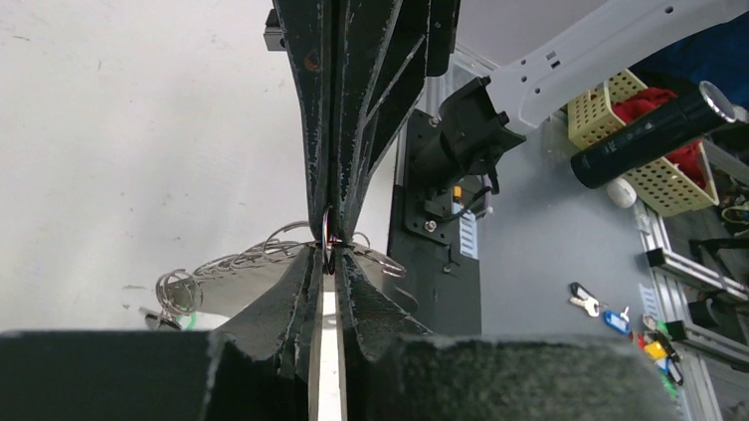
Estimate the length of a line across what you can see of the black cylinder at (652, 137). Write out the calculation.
Physical span ≈ 6.7 cm
Edge pixels: (642, 116), (661, 155)
Span in pixels = √((661 − 642)² + (155 − 116)²) = 43 px
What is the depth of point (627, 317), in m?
0.634
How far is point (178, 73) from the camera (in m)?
0.466
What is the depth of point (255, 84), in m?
0.506
